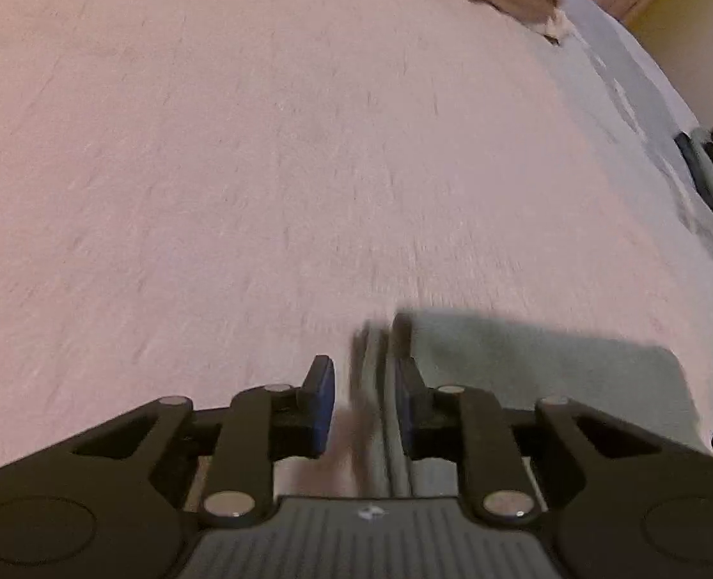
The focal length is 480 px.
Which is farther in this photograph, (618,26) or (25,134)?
(618,26)

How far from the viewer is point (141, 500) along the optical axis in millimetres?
60

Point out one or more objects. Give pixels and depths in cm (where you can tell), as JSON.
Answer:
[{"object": "pink bedspread", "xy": [190, 167], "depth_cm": 20.9}, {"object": "folded grey-green cloth", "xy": [541, 378]}]

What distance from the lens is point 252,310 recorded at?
19.0 centimetres

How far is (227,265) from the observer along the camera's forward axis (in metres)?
0.20

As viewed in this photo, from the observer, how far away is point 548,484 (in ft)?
0.26

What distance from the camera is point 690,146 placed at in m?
0.79

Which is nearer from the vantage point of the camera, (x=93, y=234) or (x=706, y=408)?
(x=93, y=234)

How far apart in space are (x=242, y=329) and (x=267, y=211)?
2.49 inches

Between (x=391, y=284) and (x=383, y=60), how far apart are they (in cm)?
20.9

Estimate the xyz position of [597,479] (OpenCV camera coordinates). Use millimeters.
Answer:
(37, 30, 64)

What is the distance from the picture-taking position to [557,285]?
0.31 m

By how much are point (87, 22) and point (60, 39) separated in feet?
0.08

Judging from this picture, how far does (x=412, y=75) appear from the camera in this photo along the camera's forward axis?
0.35m

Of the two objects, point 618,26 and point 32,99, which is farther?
point 618,26

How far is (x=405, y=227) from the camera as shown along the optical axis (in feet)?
0.86

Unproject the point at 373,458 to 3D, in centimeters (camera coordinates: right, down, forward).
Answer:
(0.6, 6.4, 17.4)

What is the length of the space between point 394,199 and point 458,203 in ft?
0.18
